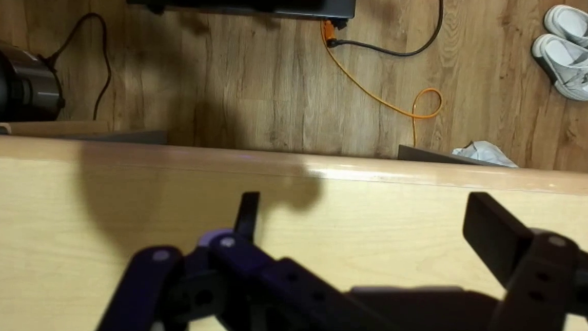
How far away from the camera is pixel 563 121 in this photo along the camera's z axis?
1.222 meters

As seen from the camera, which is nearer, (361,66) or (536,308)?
(536,308)

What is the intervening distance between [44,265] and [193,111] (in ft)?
2.593

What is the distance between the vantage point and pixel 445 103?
1.213 m

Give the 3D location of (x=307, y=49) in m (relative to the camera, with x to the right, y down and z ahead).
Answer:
(0.043, -0.365, 1.190)

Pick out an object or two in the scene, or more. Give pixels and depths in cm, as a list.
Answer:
- floor [298, 102]: 121.1 cm
- table [375, 236]: 47.8 cm

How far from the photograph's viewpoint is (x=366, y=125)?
48.03 inches

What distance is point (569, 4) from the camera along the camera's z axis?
116.8 centimetres

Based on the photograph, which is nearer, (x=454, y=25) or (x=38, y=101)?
(x=38, y=101)

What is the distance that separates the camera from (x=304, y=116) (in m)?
1.215

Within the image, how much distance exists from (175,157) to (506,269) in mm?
407

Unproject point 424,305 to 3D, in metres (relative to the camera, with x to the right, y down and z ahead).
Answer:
(0.031, 0.034, 0.090)

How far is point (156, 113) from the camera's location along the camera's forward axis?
1211 millimetres

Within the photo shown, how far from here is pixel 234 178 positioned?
467 mm

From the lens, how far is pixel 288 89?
1205mm

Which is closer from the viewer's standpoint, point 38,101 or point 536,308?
point 536,308

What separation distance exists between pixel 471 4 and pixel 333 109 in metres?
0.527

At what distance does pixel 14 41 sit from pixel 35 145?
3.182 feet
